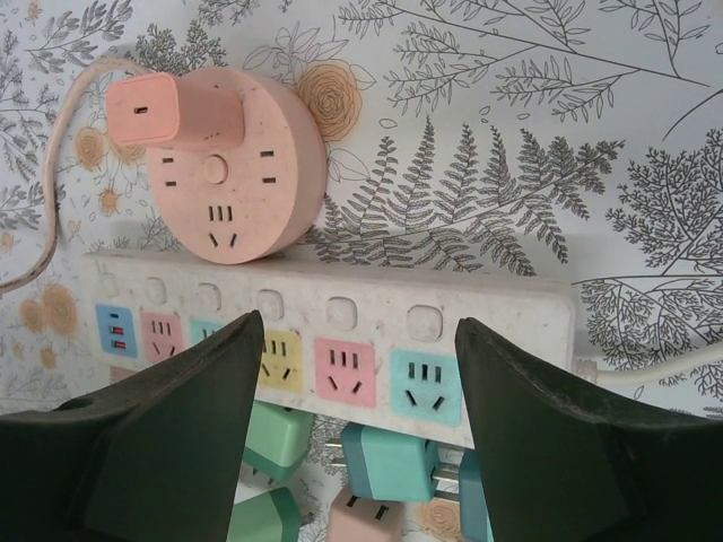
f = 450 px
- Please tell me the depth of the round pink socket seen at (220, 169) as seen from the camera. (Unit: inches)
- approx. 9.0 inches
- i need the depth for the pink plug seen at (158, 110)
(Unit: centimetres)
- approx. 18.3 centimetres
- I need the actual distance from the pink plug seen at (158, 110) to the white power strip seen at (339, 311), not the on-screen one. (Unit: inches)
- approx. 4.6 inches
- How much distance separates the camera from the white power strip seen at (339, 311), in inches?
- approx. 8.5 inches
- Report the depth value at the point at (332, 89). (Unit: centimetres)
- approx. 22.6 centimetres
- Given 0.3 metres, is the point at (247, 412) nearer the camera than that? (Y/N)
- Y
